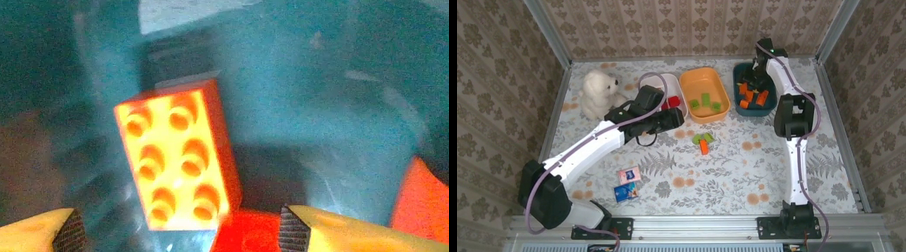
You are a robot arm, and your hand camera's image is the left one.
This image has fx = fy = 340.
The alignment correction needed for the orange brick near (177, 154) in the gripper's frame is 0.1 centimeters left and 0.6 centimeters up.
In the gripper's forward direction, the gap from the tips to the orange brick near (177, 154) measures 2.3 centimeters.
